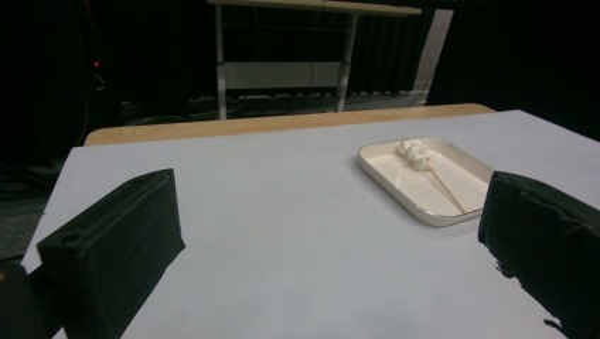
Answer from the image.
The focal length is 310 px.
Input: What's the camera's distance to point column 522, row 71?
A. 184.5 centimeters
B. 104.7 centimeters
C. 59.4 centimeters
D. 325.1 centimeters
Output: B
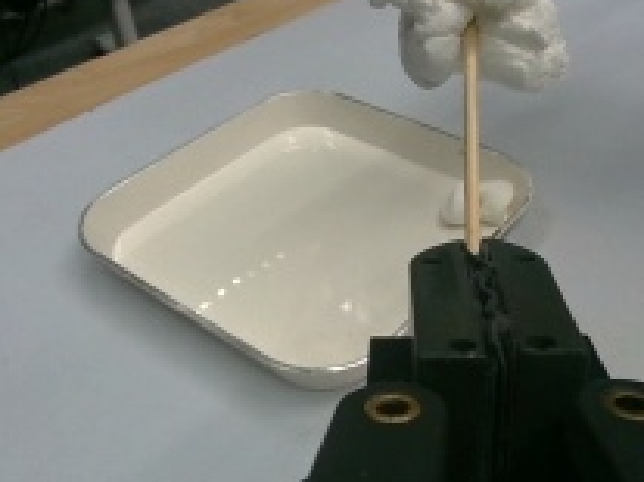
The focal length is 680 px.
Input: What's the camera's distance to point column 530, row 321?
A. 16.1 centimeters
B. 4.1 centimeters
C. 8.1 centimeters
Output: C
